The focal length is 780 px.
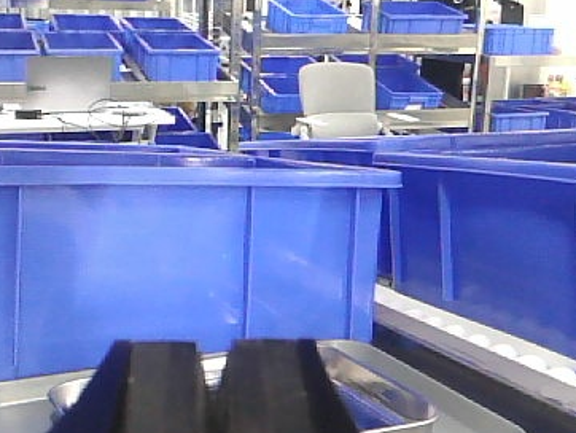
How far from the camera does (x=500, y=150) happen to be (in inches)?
39.96

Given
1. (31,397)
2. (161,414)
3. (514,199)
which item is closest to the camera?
(161,414)

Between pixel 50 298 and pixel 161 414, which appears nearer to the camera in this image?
pixel 161 414

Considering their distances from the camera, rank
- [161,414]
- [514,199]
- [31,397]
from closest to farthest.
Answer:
[161,414]
[31,397]
[514,199]

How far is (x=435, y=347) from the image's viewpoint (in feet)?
2.39

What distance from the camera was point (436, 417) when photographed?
1.941ft

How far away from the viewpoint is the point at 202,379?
10.8 centimetres

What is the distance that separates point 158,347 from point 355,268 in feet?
2.15

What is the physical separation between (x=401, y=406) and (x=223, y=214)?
213 millimetres

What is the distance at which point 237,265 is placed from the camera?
2.289ft

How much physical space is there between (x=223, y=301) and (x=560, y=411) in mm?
274

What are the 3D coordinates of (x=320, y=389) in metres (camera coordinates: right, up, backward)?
(0.004, -0.023, -0.107)

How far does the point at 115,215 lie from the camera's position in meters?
0.64

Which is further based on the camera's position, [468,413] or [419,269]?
[419,269]

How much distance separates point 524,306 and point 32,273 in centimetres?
45.4

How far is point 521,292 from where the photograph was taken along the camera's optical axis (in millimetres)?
781

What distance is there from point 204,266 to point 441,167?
1.011 feet

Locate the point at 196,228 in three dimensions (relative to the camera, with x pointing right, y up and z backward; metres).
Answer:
(-0.079, -0.011, -0.674)

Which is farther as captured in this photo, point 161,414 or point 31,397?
point 31,397

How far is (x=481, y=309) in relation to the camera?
828 mm

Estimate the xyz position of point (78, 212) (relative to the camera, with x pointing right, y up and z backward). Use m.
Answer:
(-0.168, 0.003, -0.620)

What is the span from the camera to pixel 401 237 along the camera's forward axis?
938 mm

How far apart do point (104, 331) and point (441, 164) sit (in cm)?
40.8
